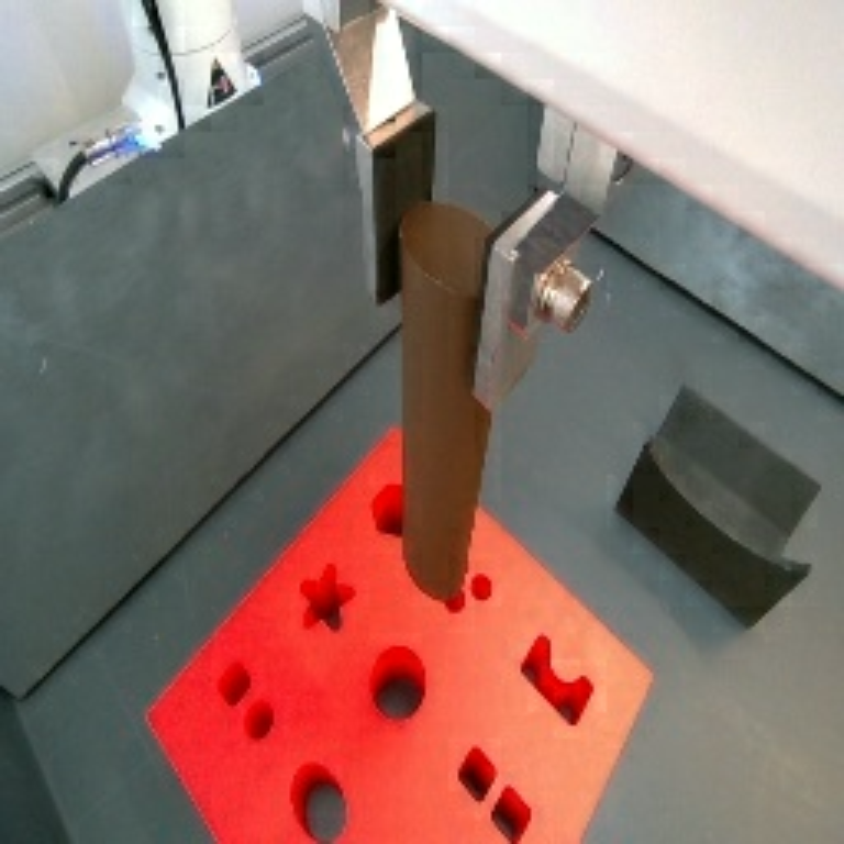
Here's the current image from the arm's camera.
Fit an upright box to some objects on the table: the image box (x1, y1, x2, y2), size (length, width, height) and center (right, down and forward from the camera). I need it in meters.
black curved block: [617, 389, 818, 626], [0.118, 0.114, 0.062], [0.245, 0.041, 0.422] m

